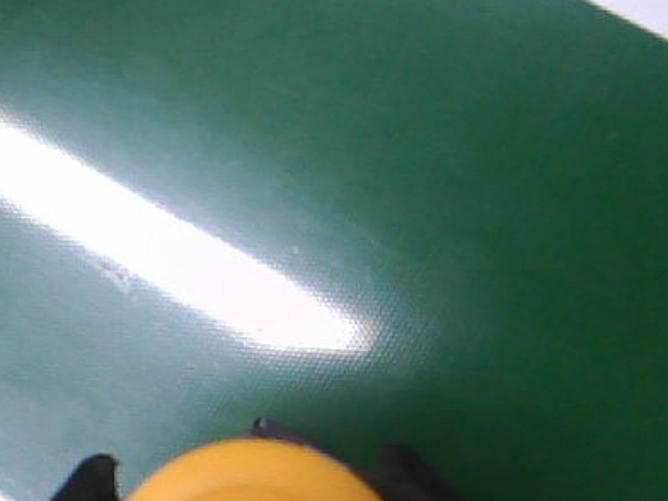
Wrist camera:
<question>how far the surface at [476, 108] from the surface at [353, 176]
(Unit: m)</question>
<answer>~0.028 m</answer>
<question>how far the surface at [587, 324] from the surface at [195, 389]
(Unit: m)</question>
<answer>~0.078 m</answer>
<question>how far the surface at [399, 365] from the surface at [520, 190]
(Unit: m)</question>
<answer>~0.043 m</answer>
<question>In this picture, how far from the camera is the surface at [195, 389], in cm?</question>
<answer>~16.7 cm</answer>
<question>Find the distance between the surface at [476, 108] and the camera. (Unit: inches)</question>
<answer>~7.0 in</answer>
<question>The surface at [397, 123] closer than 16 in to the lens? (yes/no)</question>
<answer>yes</answer>
